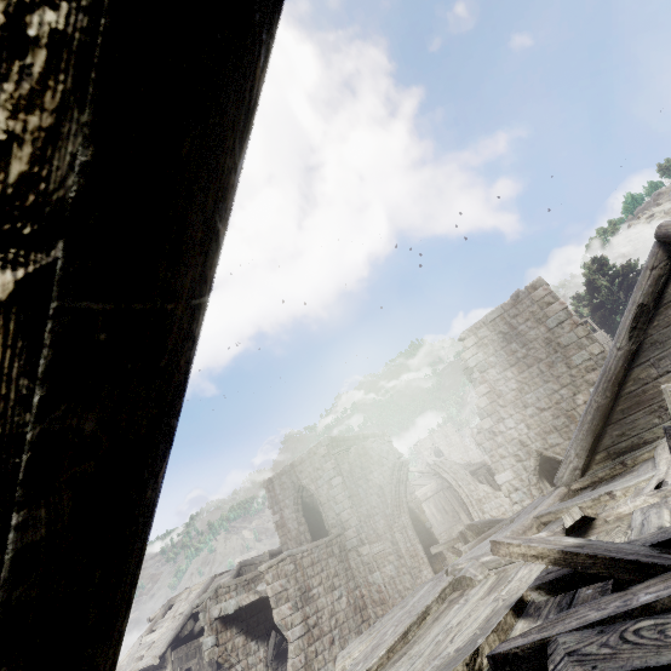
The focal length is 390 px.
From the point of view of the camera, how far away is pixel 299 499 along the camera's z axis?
21.9 m

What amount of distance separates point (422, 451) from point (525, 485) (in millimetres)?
39751

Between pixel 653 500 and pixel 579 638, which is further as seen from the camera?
pixel 653 500

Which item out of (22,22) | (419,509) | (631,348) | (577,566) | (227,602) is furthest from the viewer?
(419,509)

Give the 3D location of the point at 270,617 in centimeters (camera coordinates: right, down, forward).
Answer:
(-294, 1296, 1806)

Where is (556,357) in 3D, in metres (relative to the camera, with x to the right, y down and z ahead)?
(8.60, 0.86, 14.80)

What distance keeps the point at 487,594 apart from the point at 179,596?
1278 inches

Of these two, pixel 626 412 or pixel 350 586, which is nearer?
pixel 626 412

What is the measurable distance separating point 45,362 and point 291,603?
1854 cm

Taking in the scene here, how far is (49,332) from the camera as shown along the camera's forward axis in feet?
1.70

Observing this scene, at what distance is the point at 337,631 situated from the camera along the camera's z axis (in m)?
16.3

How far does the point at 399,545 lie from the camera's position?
1791cm

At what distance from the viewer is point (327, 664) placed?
1526 centimetres

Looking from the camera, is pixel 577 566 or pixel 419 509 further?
pixel 419 509

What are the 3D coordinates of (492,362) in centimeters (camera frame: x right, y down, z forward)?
(672, 115, 1635)

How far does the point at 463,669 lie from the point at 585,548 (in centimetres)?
100

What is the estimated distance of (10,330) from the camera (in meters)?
0.51

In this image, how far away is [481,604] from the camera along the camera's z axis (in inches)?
138

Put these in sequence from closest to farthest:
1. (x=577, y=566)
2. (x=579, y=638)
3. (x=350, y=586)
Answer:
(x=579, y=638)
(x=577, y=566)
(x=350, y=586)

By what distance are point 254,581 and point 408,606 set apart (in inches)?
683

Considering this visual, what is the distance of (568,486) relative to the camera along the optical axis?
7814mm

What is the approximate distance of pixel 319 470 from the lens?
830 inches

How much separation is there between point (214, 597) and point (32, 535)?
20315 millimetres
